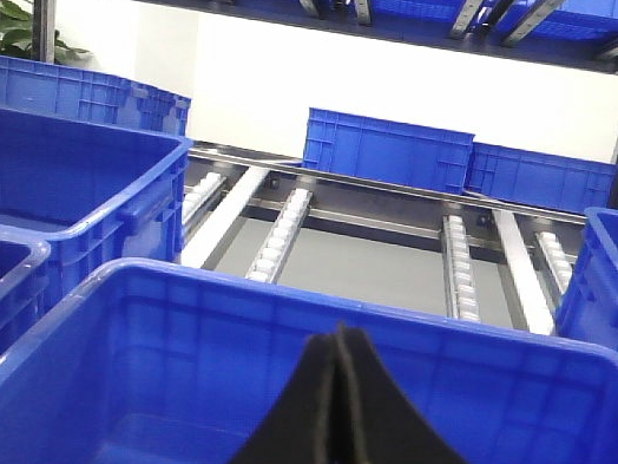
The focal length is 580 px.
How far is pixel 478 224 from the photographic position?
1136 millimetres

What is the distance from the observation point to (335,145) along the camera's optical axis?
1534 millimetres

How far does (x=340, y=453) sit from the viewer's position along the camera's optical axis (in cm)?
9.6

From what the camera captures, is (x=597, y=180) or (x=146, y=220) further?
(x=597, y=180)

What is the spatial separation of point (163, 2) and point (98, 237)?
1783 millimetres

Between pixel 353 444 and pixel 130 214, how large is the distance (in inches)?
22.58

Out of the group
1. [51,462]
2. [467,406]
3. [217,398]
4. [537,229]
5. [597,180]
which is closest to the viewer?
[51,462]

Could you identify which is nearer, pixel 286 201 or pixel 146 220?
pixel 146 220

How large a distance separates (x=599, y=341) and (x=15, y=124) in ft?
2.626

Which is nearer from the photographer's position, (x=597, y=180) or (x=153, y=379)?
(x=153, y=379)

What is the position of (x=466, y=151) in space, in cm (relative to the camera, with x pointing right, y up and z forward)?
(41.1, 20.9, 150.2)

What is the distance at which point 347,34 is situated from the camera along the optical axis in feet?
6.806

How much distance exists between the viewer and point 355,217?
1.161 m

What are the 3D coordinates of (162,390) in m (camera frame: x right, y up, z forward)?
(-0.133, -0.143, 0.539)

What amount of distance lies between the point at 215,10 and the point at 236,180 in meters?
1.188

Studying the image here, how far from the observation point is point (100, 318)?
474 millimetres

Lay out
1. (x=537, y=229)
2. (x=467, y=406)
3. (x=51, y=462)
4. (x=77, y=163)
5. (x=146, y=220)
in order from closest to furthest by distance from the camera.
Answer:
1. (x=51, y=462)
2. (x=467, y=406)
3. (x=146, y=220)
4. (x=77, y=163)
5. (x=537, y=229)

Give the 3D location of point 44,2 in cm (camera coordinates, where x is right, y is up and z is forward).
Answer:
(-91.5, 79.2, 203.5)

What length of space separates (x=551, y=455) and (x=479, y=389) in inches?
3.58

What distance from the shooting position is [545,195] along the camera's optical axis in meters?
1.835

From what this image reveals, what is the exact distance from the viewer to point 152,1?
2.119 metres

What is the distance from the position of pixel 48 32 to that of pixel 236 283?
77.18 inches

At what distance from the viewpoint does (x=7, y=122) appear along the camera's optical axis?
0.827m
